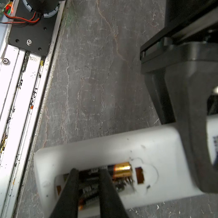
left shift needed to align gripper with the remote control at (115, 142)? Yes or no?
No.
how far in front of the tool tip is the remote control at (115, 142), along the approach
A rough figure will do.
0.01 m in the pointing direction.
